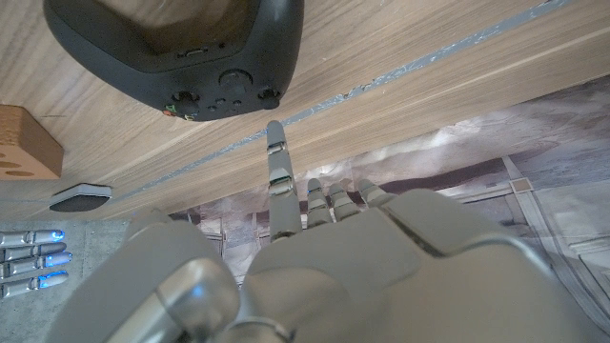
(1) What is the depth value of the surface at (x=343, y=154)? (Unit: m) Leave out the unit.
Solution: 0.52
(2) Is the surface at (x=135, y=173) in excess of 0.8 m from the lens? Write 1 for yes and 0 for no.
Solution: 0
(3) Compared to the surface at (x=159, y=134), how much farther from the lens is the surface at (x=514, y=182)? (Unit: m) Leave out the unit.
Solution: 0.12
(4) For this image, determine the depth of the surface at (x=421, y=170). (Unit: m) Leave out the unit.
Solution: 0.47
(5) Which is farther out, the surface at (x=148, y=21) or the surface at (x=541, y=73)?
Solution: surface at (x=541, y=73)
(6) Straight-line distance, the surface at (x=541, y=73) to the surface at (x=159, y=134)? (Unit: m) Leave out the unit.
Solution: 0.56
